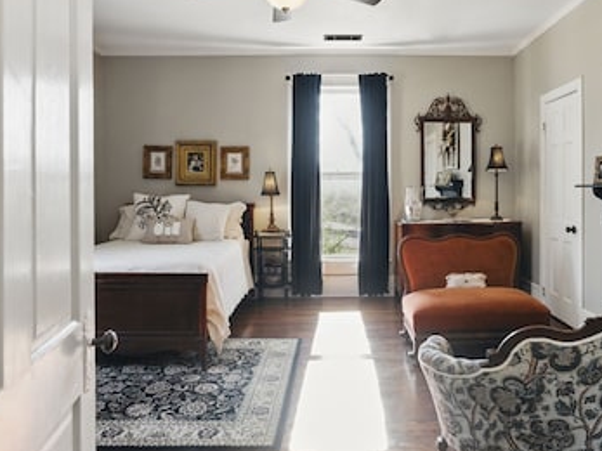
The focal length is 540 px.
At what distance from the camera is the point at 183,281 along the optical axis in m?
3.73

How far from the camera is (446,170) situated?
5.83 metres

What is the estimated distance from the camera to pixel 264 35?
528 cm

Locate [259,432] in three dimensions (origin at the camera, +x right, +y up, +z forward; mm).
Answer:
(-198, -1022, 2825)

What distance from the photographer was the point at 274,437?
2763mm

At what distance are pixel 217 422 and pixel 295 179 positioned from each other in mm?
3325

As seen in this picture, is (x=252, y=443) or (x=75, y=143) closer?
(x=75, y=143)

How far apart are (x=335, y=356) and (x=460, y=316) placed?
94cm

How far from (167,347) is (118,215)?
2770mm

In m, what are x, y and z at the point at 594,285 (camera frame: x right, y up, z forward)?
(2.26, -0.46, 4.10)

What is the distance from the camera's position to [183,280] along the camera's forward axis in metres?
3.73

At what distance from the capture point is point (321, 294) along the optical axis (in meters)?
5.97

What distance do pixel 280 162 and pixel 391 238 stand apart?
1.48 meters

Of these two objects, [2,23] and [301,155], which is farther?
[301,155]

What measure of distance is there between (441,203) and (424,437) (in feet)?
11.6

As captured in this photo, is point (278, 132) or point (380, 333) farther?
point (278, 132)

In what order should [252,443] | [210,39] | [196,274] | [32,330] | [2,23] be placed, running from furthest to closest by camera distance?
1. [210,39]
2. [196,274]
3. [252,443]
4. [32,330]
5. [2,23]

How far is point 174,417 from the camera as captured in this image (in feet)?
9.97

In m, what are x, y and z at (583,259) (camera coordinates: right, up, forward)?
(2.26, -0.27, 4.24)

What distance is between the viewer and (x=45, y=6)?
984mm

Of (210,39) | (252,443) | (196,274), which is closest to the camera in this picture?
(252,443)

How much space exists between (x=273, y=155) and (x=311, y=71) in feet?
3.31

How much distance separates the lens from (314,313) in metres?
5.29
